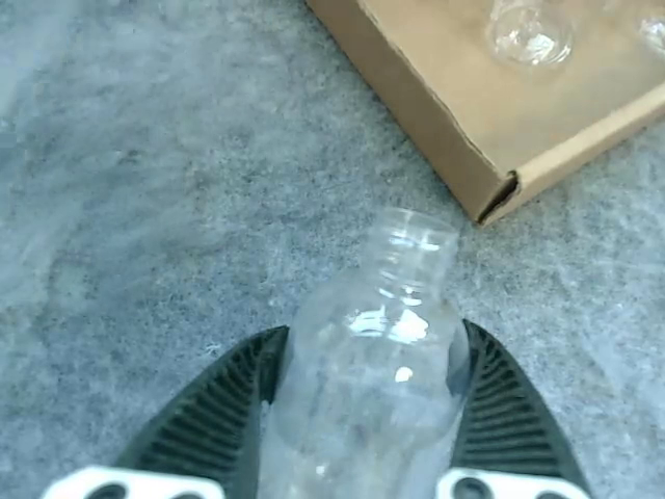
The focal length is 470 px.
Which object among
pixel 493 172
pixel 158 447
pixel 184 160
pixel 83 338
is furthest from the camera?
pixel 184 160

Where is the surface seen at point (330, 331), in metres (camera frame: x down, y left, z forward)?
(0.020, 0.003, 0.114)

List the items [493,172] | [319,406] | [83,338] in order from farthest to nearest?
[83,338], [493,172], [319,406]

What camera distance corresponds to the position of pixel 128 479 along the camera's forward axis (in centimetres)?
6.9

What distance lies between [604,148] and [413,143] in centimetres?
6.8

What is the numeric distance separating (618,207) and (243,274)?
0.144m

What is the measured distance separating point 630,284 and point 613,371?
0.033 metres

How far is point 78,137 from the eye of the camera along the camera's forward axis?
0.190m

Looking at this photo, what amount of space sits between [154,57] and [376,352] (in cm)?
16.6

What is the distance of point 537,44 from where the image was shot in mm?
202

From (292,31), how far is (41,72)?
4.29 inches

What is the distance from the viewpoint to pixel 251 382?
4.00 inches

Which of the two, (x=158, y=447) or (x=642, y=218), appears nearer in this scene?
(x=158, y=447)

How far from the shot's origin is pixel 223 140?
0.622 feet

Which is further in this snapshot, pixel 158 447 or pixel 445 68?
pixel 445 68

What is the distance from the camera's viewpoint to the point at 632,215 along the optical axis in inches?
7.02

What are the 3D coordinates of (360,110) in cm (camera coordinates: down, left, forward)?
(-5.8, -0.6, 19.3)

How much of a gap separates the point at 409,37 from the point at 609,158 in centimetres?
9.6

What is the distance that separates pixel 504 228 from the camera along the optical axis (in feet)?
0.581

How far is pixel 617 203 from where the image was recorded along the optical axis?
0.590 ft

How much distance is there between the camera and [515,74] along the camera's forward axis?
0.651 feet

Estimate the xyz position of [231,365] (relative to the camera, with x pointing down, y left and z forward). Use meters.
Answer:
(0.026, 0.025, 0.104)

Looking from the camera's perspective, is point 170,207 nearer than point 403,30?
Yes
